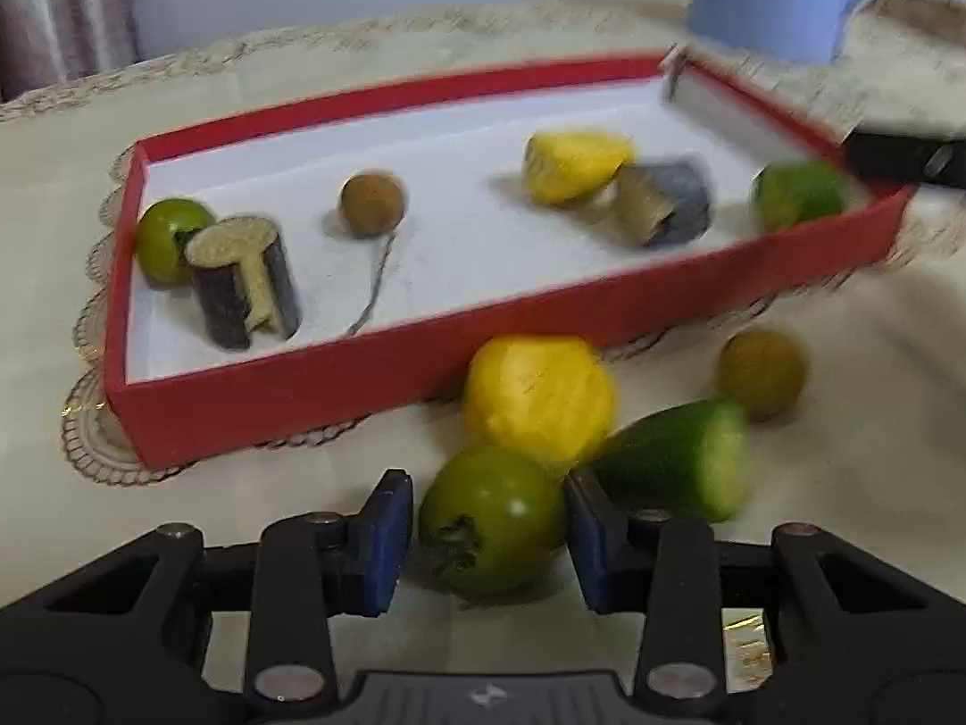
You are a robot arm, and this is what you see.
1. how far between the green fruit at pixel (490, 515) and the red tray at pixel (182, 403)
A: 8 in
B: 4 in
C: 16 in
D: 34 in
B
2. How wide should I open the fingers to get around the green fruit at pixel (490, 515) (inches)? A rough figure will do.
1 in
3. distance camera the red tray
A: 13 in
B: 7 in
B
